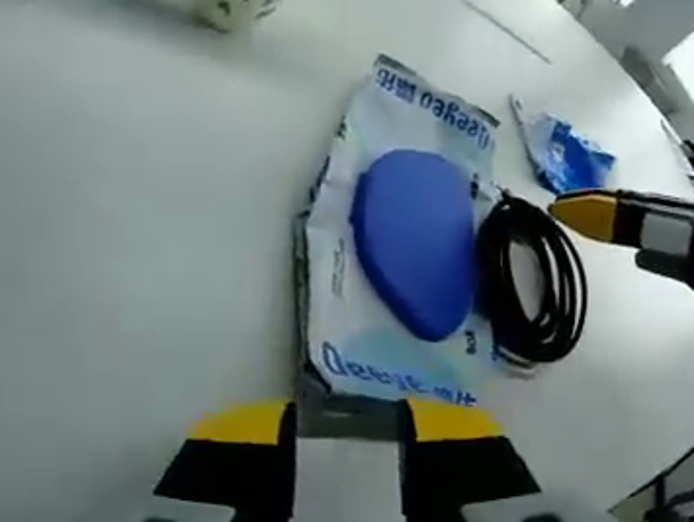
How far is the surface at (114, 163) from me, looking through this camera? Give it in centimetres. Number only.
15.2
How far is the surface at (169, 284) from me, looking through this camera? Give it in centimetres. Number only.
14.8
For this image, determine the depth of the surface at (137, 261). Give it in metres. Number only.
0.145
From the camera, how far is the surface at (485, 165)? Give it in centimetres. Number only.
26.3
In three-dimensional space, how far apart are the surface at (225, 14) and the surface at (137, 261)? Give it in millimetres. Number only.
148
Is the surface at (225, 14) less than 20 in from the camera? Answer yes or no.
Yes
